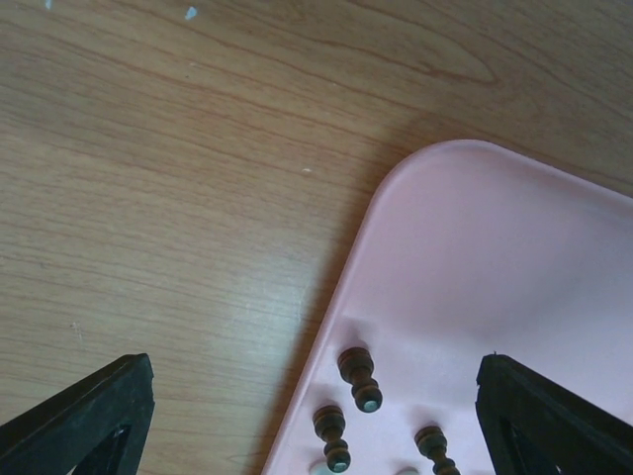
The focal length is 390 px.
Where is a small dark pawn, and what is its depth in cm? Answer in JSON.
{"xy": [354, 361], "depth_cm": 17.0}
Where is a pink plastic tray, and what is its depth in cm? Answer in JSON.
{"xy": [489, 251], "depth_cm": 16.7}
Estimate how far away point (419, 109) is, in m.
0.142
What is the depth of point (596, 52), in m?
0.144
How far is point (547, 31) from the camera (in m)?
0.138
